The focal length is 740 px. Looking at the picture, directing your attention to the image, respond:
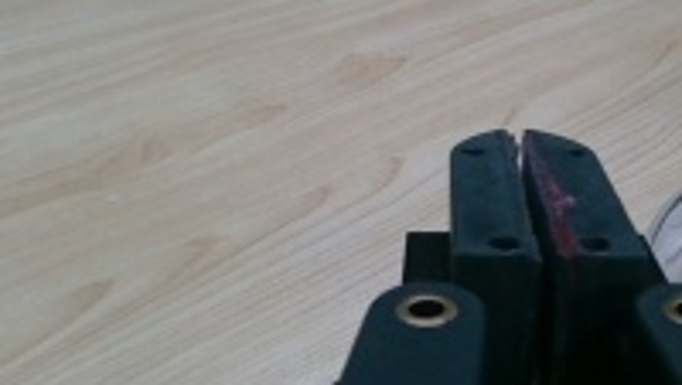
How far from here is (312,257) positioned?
0.867 feet

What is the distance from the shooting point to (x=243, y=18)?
1.269 feet

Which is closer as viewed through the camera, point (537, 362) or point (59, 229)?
point (537, 362)

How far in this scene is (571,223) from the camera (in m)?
0.083

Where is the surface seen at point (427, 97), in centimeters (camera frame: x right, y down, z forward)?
(4.0, -4.4, 33.4)

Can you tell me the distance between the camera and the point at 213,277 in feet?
0.851

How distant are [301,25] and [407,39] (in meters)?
0.055

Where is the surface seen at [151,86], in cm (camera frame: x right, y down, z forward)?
(-8.3, -4.8, 34.4)

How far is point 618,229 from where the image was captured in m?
0.081

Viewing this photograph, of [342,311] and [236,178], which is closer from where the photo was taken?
[342,311]

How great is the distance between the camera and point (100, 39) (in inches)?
14.69

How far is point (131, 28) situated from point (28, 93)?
2.49 inches

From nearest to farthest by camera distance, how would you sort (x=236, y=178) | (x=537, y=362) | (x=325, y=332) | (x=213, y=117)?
(x=537, y=362)
(x=325, y=332)
(x=236, y=178)
(x=213, y=117)

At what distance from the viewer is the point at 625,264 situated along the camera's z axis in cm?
7.5

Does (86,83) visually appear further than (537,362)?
Yes

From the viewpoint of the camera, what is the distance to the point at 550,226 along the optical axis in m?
0.083

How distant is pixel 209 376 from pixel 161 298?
36 mm

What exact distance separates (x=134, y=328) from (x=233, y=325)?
0.099 ft

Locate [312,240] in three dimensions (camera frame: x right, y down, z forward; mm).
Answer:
(-9, 17, 271)

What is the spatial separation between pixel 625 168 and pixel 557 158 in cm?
21.1

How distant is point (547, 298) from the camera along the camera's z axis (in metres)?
0.080

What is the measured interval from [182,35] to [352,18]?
3.36 inches

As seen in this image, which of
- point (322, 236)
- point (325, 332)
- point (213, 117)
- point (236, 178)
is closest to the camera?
point (325, 332)
